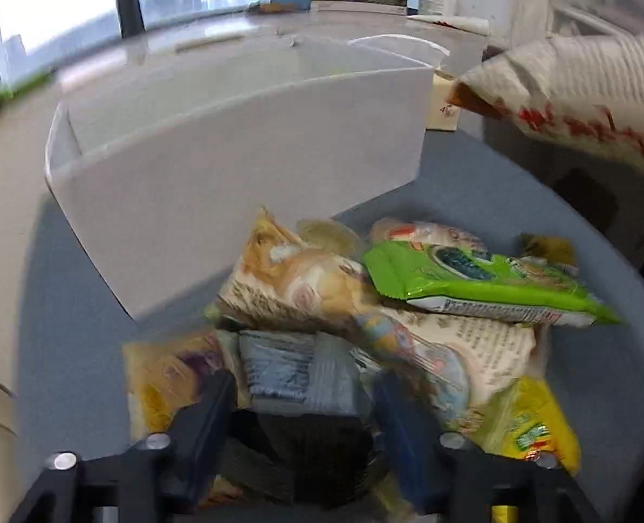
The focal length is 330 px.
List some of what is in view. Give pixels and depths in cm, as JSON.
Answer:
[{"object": "bright green packet", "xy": [479, 282], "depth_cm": 13.3}]

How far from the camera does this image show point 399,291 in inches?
5.16

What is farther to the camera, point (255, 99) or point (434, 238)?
point (434, 238)

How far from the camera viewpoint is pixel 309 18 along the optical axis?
468mm

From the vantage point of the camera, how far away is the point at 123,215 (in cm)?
15.5

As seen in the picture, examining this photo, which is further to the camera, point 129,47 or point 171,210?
point 129,47

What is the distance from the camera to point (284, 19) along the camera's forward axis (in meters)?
0.453

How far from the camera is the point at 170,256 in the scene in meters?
0.193

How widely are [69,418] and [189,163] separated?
175 millimetres

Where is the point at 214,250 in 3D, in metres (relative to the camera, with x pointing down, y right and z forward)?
(-0.008, -0.071, 0.214)

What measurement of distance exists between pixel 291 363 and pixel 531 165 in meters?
1.184

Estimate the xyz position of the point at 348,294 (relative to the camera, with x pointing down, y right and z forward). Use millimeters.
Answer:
(15, 12, 145)

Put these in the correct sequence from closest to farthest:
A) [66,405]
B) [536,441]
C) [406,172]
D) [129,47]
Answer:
[536,441], [66,405], [406,172], [129,47]

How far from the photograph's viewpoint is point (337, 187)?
253 mm

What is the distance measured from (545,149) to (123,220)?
1.261 metres

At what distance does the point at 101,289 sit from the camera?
22.0 cm

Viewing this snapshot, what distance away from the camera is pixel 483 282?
134 mm

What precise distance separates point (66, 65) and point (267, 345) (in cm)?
96.5
